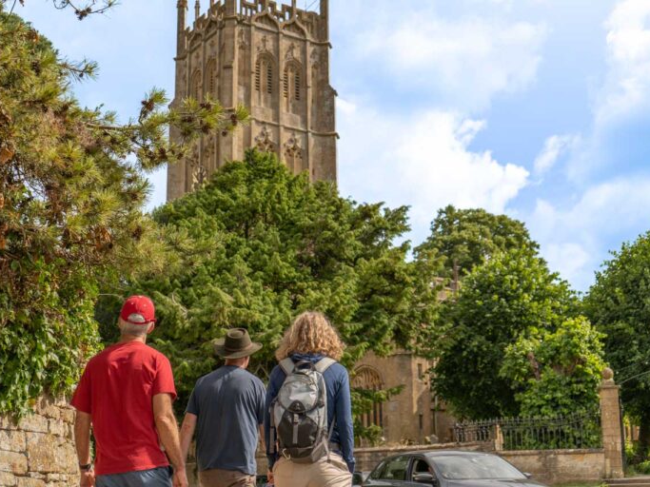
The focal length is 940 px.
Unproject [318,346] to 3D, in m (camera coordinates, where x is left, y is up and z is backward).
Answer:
(0.04, -0.66, -5.96)

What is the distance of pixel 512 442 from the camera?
2618 cm

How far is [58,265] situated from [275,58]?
5892cm

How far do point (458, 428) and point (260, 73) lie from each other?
45125 millimetres

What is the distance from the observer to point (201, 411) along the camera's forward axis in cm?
662

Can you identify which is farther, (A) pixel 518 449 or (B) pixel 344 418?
(A) pixel 518 449

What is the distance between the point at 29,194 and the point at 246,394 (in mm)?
5747

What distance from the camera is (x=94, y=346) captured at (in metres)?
13.4

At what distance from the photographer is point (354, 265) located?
97.5ft

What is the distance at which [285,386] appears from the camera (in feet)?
19.1

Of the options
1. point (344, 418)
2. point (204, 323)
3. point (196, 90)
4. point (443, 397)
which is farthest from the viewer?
point (196, 90)

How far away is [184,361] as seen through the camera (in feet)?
75.4

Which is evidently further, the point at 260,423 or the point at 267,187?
the point at 267,187

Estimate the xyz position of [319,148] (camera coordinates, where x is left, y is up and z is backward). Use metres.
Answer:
(0.42, 6.90, -68.38)

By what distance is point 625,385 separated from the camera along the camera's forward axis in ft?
114

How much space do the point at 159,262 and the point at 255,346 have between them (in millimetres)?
4835

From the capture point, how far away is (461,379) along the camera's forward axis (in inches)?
1442

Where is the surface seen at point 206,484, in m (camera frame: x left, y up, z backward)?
(0.83, -1.69, -6.55)

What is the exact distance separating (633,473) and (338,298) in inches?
435

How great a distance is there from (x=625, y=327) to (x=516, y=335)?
403 cm

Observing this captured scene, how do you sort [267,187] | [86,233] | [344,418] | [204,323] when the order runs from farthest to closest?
[267,187] → [204,323] → [86,233] → [344,418]

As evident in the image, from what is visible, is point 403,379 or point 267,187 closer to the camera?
point 267,187

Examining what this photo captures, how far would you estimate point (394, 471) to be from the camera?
1339 centimetres
